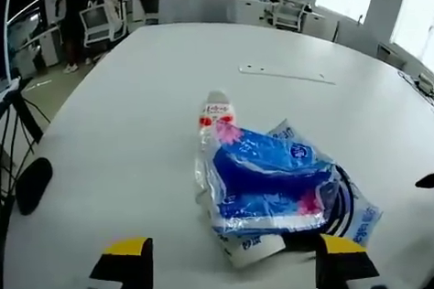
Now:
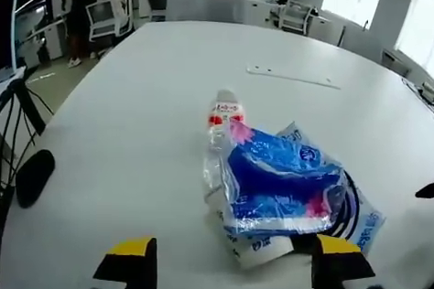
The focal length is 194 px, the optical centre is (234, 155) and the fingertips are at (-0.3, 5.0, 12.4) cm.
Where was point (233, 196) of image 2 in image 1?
[219, 196]
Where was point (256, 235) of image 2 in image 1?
[245, 234]
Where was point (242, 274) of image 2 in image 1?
[235, 273]
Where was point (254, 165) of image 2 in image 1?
[240, 165]
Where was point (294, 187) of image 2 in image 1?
[283, 185]
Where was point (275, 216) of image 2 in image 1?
[264, 215]
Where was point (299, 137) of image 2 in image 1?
[292, 135]
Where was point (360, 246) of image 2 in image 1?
[358, 243]
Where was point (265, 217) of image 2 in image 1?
[253, 216]
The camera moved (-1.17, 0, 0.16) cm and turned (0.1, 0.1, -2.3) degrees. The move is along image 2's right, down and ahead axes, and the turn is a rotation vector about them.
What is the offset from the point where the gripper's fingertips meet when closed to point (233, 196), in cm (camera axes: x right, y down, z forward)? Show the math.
In image 1: (219, 196)
Lens distortion: small
Without the rotation = (219, 196) rotated by (-0.1, -0.1, 2.3) degrees = (217, 196)
Parallax in x = 217 - 233 = -16 px
Pixels from centre = 217 - 234 = -17 px
Depth = (focal length * move right - pixels from centre * move ahead) / parallax = (194 * (-1.17) - (-17) * 0.16) / (-16) = (-226.98 - (-2.72)) / (-16) = -224.26 / (-16) = 14.0 cm
Right of the camera = (x - centre x) * depth / focal length = (233 - 234) * 14.0 / 194 = -0.1 cm
Down from the camera = (y - centre y) * depth / focal length = (196 - 155) * 14.0 / 194 = 3.0 cm
Offset = (right, down, depth) - fingertips = (-0.1, 3.0, 14.0) - (-0.3, 5.0, 12.4) = (0.2, -2.0, 1.6) cm
Between the fingers? no
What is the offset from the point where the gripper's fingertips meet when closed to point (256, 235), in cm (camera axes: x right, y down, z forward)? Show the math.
In image 1: (245, 234)
Lens distortion: too large to triangulate
Depth by eye: about 14.9 cm
Right of the camera: about 1.8 cm
Down from the camera: about 6.6 cm
Offset = (right, down, depth) - fingertips = (1.8, 6.6, 14.9) - (-0.3, 5.0, 12.4) = (2.1, 1.6, 2.5) cm
Between the fingers? no
